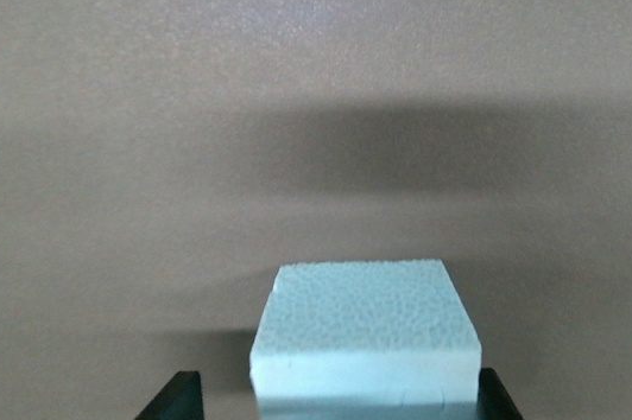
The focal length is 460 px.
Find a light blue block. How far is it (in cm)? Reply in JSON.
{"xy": [365, 356], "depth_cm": 11.2}
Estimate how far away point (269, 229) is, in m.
0.154
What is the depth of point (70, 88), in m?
0.138
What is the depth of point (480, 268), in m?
0.160
